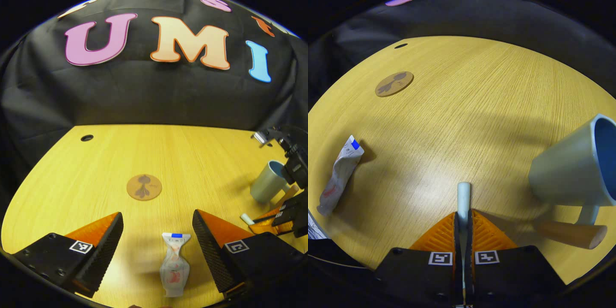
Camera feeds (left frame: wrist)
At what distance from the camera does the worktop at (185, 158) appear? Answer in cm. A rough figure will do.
42cm
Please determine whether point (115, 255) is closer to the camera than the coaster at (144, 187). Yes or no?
yes
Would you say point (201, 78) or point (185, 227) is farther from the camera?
point (201, 78)
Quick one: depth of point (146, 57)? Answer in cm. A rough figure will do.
41cm
